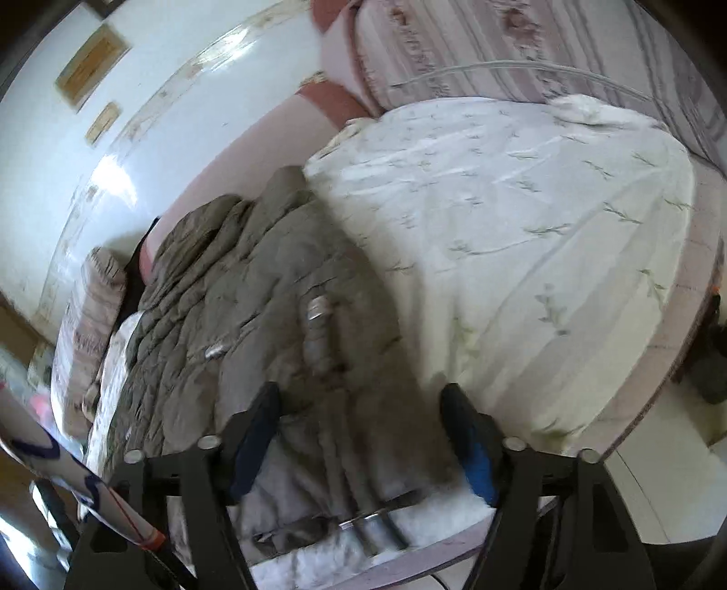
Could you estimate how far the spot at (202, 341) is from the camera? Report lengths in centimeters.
Roughly 24.1 cm.

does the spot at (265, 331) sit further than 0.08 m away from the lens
Yes.

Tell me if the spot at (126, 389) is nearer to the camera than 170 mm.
No.

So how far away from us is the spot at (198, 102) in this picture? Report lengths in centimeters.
Roughly 62.2 cm.

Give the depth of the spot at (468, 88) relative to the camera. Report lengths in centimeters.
Roughly 30.6 cm.

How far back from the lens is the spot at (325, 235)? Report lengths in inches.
Roughly 8.0 in.

